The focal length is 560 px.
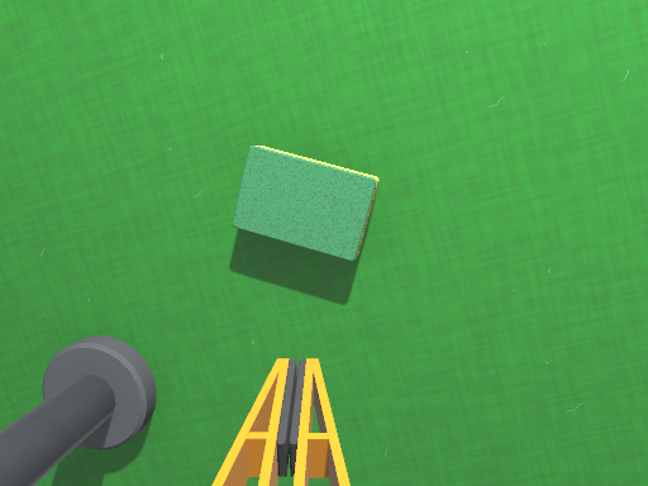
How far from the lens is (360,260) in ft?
1.345

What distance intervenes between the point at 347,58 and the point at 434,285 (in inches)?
6.69

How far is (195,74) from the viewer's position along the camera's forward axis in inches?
16.06

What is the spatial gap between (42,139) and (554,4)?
38.1 centimetres

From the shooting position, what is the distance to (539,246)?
0.387m

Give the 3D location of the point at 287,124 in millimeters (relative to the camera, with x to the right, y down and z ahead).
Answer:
(-26, -84, 403)

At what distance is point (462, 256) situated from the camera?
0.397 meters

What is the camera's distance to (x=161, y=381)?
0.454m

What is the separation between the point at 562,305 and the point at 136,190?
0.322 m

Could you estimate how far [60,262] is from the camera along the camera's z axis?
0.452 metres

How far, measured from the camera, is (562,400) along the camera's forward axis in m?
0.402

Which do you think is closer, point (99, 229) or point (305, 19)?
point (305, 19)

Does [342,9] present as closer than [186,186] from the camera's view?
Yes

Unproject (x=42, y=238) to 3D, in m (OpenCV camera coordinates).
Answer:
(-0.225, -0.004, 0.451)

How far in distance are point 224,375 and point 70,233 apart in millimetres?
166

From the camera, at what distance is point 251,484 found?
1.495 ft

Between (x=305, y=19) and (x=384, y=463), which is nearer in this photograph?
(x=305, y=19)
